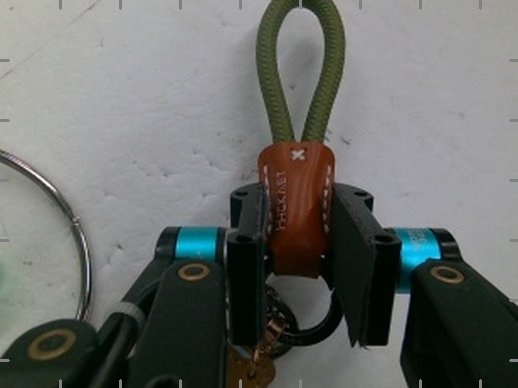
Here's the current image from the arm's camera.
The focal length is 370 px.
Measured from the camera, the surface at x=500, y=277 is 131 mm away.
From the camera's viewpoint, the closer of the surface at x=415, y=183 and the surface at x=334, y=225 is the surface at x=334, y=225.
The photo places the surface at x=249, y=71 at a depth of 142 mm.
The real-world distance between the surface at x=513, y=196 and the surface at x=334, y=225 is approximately 94 mm.
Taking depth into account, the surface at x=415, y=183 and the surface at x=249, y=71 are 77 mm apart.
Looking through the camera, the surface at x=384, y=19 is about 158 mm away.
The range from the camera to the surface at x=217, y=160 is 130 mm.
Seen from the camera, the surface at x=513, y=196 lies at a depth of 142 mm.
